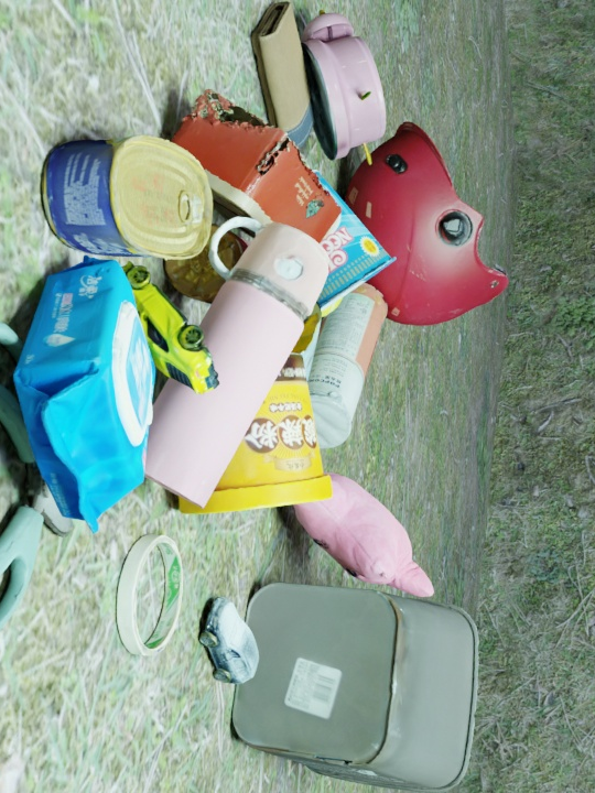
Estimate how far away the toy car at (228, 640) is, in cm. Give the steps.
Edges: (211, 598), (245, 682)
Real size parallel to the image plane ≈ 7.8 cm
Apparent size = √((245 - 211)² + (682 - 598)²) = 91 px
Focal length ≈ 1010 px
Depth = focal length · real size / apparent size = 1010 · 7.8 / 91 = 86.6 cm
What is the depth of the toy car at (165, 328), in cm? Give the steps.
Edges: (143, 266), (185, 385)
Real size parallel to the image plane ≈ 8.2 cm
Apparent size = √((185 - 143)² + (385 - 266)²) = 126 px
Depth = focal length · real size / apparent size = 1010 · 8.2 / 126 = 65.7 cm
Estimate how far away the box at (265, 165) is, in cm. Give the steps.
Edges: (179, 125), (336, 218)
Real size parallel to the image plane ≈ 14.2 cm
Apparent size = √((336 - 179)² + (218 - 125)²) = 182 px
Depth = focal length · real size / apparent size = 1010 · 14.2 / 182 = 78.8 cm
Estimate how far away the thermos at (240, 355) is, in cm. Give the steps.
Edges: (286, 224), (174, 494)
Real size parallel to the image plane ≈ 20.2 cm
Apparent size = √((286 - 174)² + (494 - 224)²) = 292 px
Depth = focal length · real size / apparent size = 1010 · 20.2 / 292 = 69.9 cm
